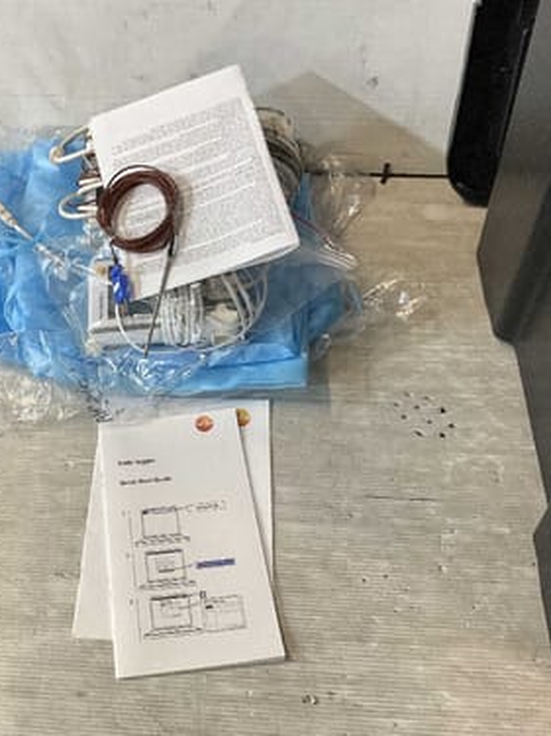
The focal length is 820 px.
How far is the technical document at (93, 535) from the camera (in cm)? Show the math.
Edges: (267, 400), (74, 637)
Physical size ≈ 23.7 cm
Apparent size = √((267 - 74)² + (637 - 400)²) = 306 px
Distance = focal length · physical size / apparent size = 820 · 23.7 / 306 = 63.5 cm
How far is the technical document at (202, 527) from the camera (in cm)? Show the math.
Edges: (169, 417), (200, 670)
Physical size ≈ 19.4 cm
Apparent size = √((200 - 169)² + (670 - 417)²) = 255 px
Distance = focal length · physical size / apparent size = 820 · 19.4 / 255 = 62.4 cm
